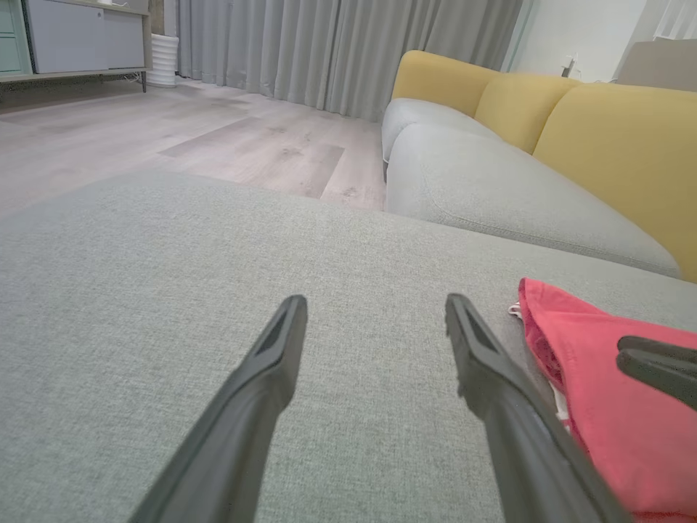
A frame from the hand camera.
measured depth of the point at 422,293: 28.5 centimetres
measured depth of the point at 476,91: 250.7 centimetres
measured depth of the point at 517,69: 275.1 centimetres
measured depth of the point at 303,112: 311.8 centimetres
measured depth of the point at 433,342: 23.6 centimetres
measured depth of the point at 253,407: 7.0 centimetres
